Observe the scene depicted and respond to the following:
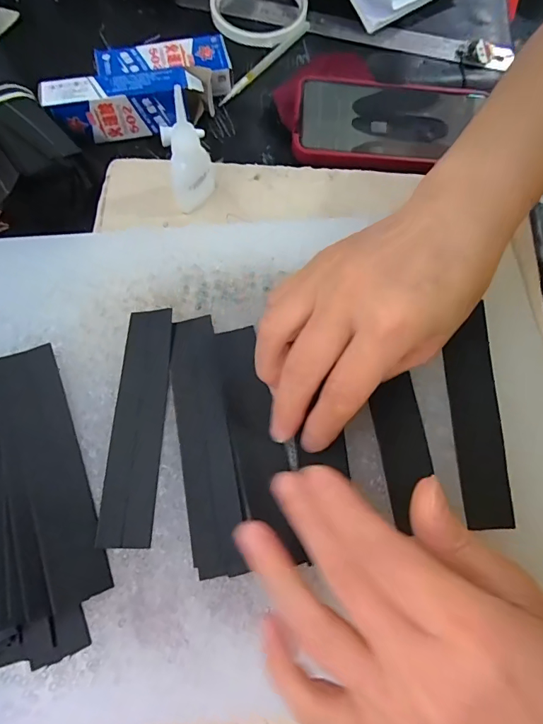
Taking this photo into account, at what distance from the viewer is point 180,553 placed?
20.5cm

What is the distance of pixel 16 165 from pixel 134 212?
79 mm

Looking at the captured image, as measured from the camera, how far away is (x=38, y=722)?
0.602 ft

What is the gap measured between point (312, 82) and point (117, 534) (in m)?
0.356

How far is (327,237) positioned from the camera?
0.874 feet

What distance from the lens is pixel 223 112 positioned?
1.160 feet

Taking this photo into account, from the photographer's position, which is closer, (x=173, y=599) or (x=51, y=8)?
(x=173, y=599)

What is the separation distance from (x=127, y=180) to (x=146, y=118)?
6.8 centimetres

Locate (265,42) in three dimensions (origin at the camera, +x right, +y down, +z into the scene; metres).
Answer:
(-0.005, -0.283, 0.377)

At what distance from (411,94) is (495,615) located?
14.56 inches

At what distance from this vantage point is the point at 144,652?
19.3cm

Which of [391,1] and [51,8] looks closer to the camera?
[391,1]

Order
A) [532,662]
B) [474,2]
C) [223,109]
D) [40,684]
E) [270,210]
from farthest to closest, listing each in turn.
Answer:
1. [474,2]
2. [223,109]
3. [270,210]
4. [40,684]
5. [532,662]

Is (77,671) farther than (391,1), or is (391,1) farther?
(391,1)

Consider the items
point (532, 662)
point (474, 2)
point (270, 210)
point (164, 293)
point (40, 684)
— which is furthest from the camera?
point (474, 2)

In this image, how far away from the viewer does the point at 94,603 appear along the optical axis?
0.650ft

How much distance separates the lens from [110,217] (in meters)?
0.292

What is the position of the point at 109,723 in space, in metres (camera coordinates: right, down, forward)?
(-0.070, 0.156, 0.183)

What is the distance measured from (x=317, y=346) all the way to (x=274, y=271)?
89 mm

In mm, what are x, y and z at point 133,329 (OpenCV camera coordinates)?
(-78, -19, 242)

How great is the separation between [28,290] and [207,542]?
17.6cm

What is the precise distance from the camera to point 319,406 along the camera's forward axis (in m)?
0.199

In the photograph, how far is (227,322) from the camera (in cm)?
24.4
